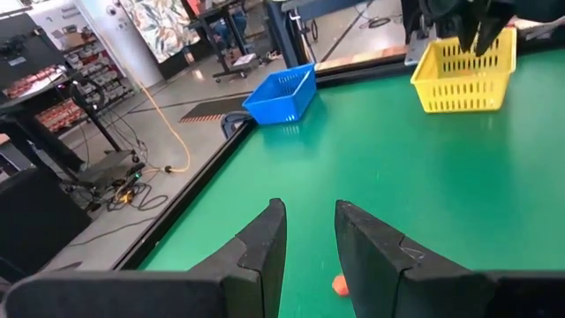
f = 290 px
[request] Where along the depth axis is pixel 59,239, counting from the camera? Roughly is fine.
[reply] The depth is 207 cm.
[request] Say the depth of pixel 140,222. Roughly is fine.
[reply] The camera is 205 cm from pixel 140,222.
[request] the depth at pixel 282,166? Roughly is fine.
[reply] 44 cm.
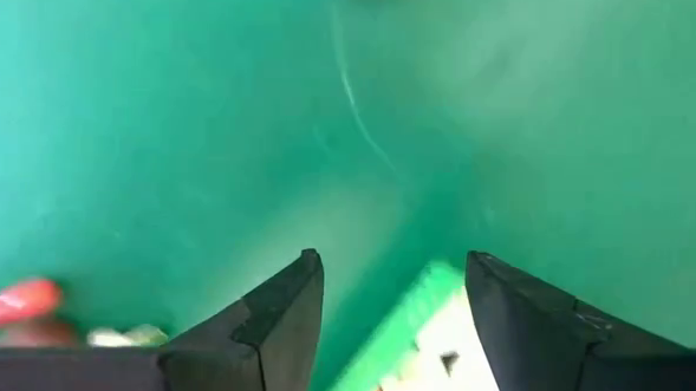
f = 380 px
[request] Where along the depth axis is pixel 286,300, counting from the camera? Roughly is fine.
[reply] The depth is 8 cm.
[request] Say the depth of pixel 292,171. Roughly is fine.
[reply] The camera is 18 cm from pixel 292,171.
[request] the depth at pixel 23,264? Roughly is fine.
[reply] 19 cm.
